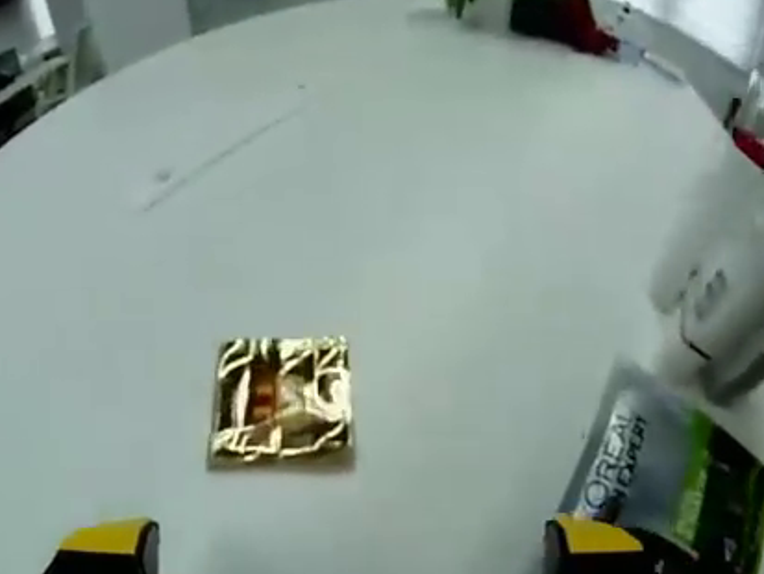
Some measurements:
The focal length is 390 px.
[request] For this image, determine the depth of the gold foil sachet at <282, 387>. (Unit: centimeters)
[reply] 17.7 cm
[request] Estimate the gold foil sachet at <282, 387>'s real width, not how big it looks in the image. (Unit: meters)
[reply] 0.062 m
